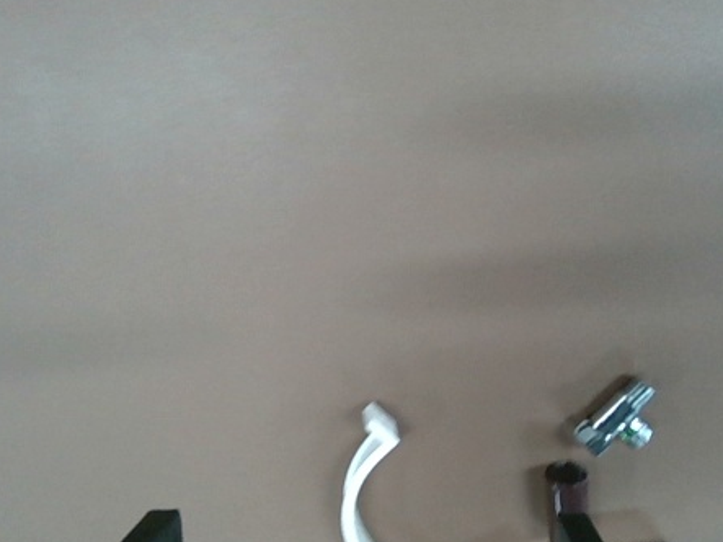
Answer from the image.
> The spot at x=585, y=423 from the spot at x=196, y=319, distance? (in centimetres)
26.9 cm.
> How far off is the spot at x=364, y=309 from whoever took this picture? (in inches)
16.4 in.
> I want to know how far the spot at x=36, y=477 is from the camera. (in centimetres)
46.1 cm.
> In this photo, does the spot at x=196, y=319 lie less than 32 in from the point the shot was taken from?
Yes.
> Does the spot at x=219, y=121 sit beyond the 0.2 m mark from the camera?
Yes.
